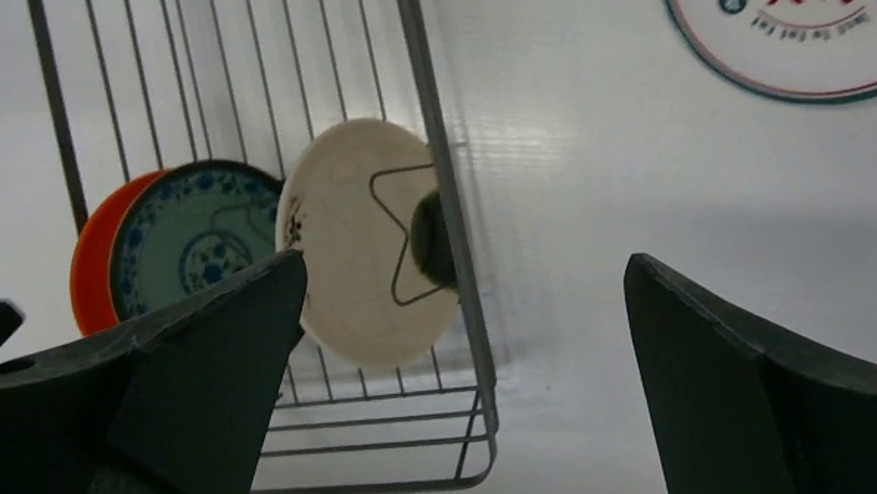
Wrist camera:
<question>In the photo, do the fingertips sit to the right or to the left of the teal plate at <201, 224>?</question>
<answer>right</answer>
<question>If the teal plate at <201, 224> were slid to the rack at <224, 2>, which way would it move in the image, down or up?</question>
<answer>up</answer>
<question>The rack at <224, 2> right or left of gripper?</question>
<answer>left</answer>
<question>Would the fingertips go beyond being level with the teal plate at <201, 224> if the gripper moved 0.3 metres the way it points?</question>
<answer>Yes</answer>
